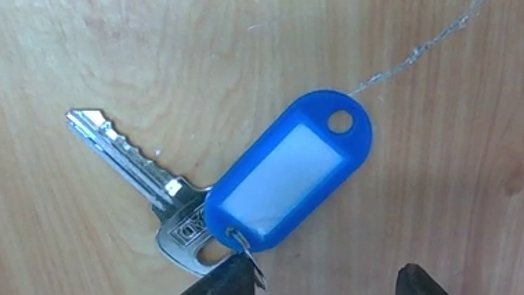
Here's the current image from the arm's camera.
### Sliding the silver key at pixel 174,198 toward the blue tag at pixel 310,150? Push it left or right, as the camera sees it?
right

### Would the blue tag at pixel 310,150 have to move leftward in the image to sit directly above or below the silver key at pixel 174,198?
yes

